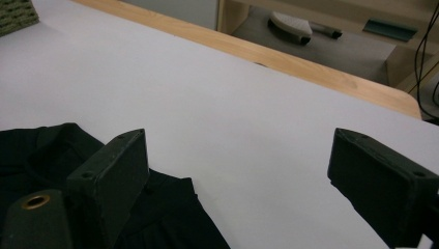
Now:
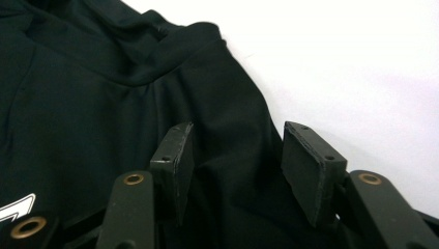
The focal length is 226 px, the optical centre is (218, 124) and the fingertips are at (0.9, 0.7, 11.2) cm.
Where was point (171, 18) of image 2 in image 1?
[157, 167]
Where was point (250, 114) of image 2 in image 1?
out of view
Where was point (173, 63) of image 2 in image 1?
[157, 216]
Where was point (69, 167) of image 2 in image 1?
out of view
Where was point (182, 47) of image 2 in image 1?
[165, 202]
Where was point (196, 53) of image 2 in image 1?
[175, 208]
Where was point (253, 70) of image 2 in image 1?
[219, 211]
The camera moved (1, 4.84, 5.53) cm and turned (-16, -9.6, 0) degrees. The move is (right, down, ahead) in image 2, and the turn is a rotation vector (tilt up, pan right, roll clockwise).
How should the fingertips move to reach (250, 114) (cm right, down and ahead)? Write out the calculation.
Match in image 1: out of view, so can't triangulate
Depth by eye ~ 10.5 cm
Right of the camera = (x - centre x) * depth / focal length = (250 - 218) * 10.5 / 226 = 1.5 cm
Down from the camera = (y - centre y) * depth / focal length = (114 - 124) * 10.5 / 226 = -0.5 cm
Offset = (right, down, depth) - fingertips = (1.5, -0.5, 10.5) - (0.9, 0.7, 11.2) = (0.6, -1.2, -0.7) cm
Between the fingers? maybe
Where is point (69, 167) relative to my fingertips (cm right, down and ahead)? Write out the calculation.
Match in image 1: out of view, so can't triangulate
Depth by eye ~ 10.7 cm
Right of the camera = (x - centre x) * depth / focal length = (69 - 218) * 10.7 / 226 = -7.1 cm
Down from the camera = (y - centre y) * depth / focal length = (167 - 124) * 10.7 / 226 = 2.0 cm
Offset = (right, down, depth) - fingertips = (-7.1, 2.0, 10.7) - (0.9, 0.7, 11.2) = (-8.0, 1.3, -0.5) cm
Between the fingers? no
